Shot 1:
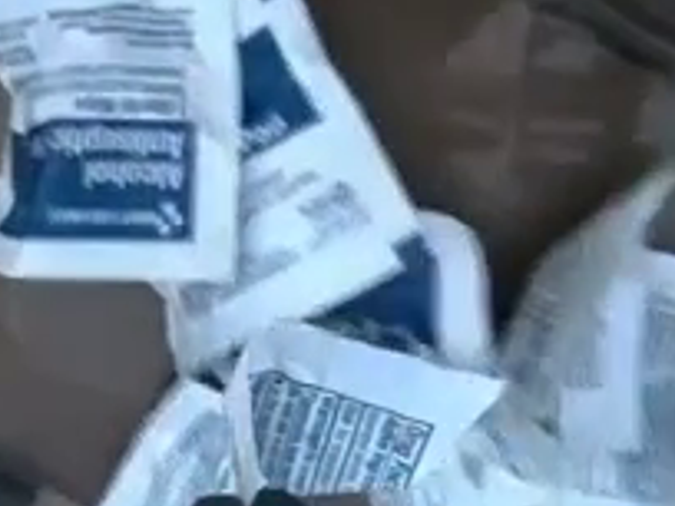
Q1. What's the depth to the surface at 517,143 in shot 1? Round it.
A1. 18 cm

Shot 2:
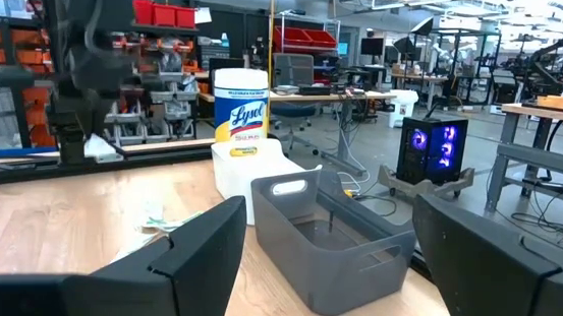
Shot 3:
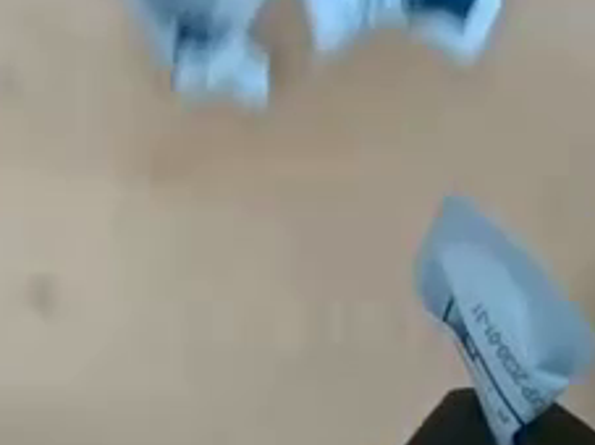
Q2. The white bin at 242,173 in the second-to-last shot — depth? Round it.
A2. 54 cm

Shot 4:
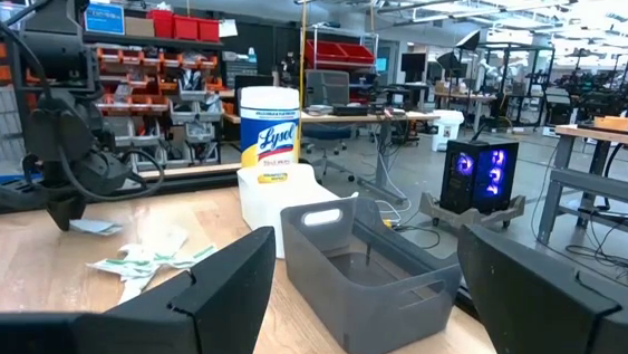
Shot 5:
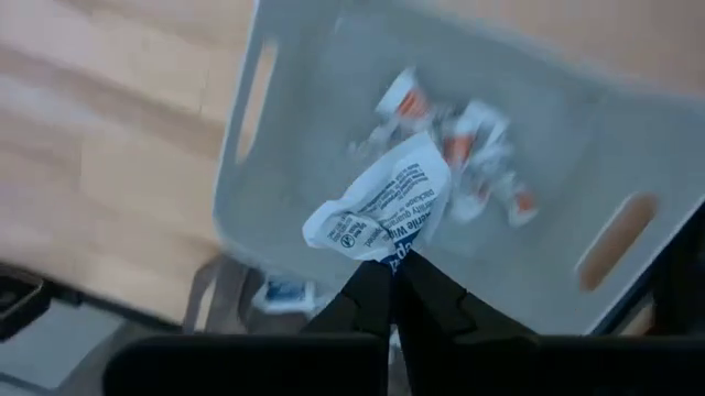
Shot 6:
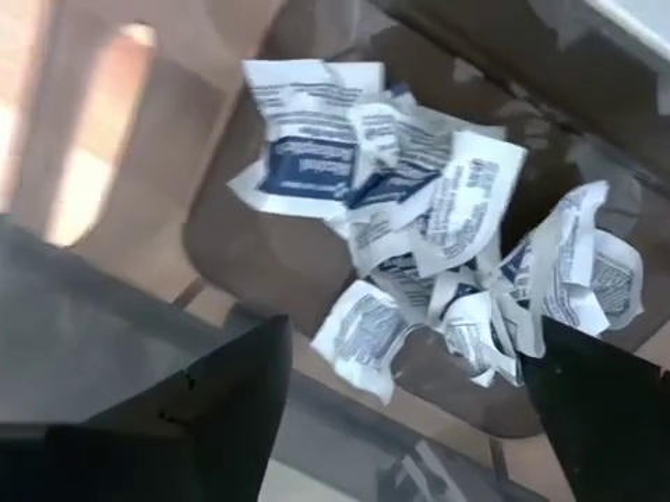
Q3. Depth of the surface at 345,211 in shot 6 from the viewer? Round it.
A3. 15 cm

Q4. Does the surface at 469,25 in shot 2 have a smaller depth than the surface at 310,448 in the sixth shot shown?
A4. no

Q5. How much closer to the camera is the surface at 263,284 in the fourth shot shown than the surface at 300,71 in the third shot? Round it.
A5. 12 cm

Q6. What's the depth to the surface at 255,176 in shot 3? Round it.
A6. 22 cm

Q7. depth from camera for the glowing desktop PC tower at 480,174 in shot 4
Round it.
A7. 234 cm

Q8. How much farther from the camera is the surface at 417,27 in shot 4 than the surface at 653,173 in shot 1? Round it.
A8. 528 cm

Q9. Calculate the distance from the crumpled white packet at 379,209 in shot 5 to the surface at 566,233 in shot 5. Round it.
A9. 17 cm

